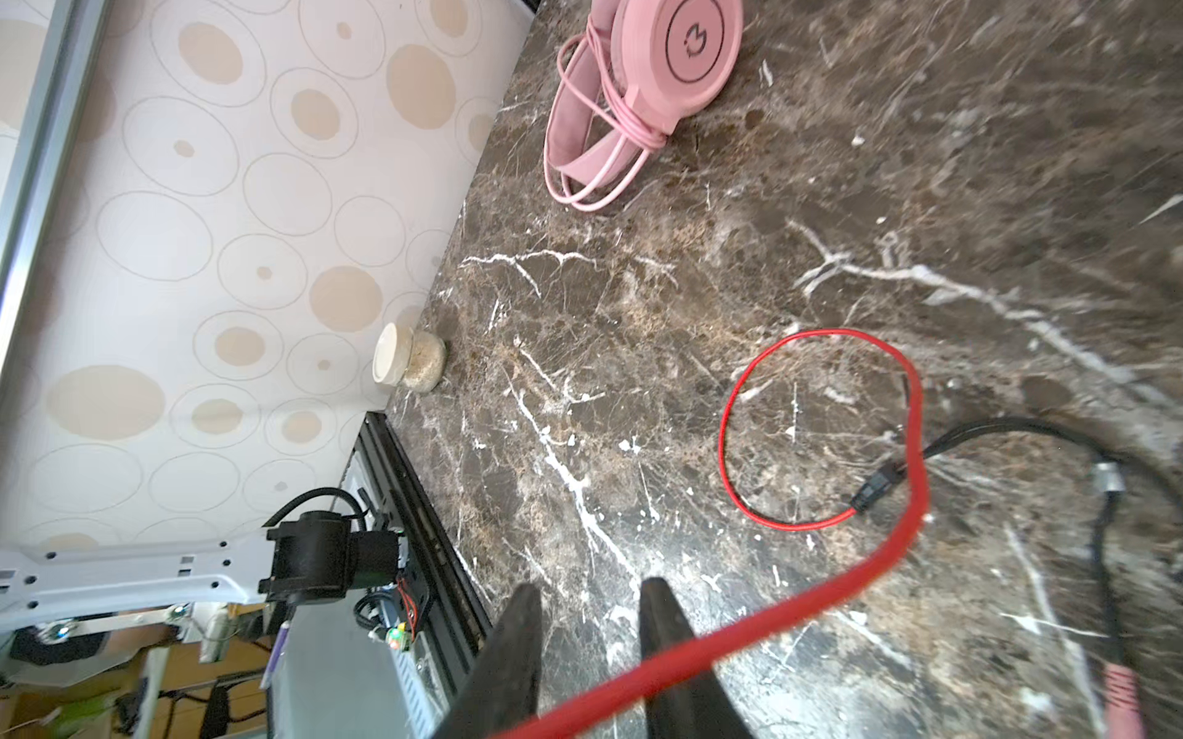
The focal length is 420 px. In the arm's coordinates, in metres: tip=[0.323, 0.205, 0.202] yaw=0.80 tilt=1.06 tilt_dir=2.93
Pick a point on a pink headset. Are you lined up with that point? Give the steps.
Pink headset: pixel (672, 50)
Going straight down, the gripper lands at: (828, 561)
Gap right in the picture ≈ -0.024 m
Gap up in the picture ≈ 0.326 m
Picture right, in the arm's axes = (cos(yaw), sin(yaw)) = (cos(0.80), sin(0.80)) = (0.697, 0.717)
Picture up, in the arm's axes = (-sin(yaw), cos(yaw)) = (-0.717, 0.697)
Move = gap right × picture right + gap up × picture up = -0.024 × (0.697, 0.717) + 0.326 × (-0.717, 0.697) = (-0.250, 0.210) m
Goal = tip + move = (0.323, 0.205) + (-0.250, 0.210) = (0.073, 0.415) m
Distance to move = √((-0.250)² + 0.210²) = 0.326 m
Lined up (within 0.02 m)? 0.326 ≥ 0.02, so no
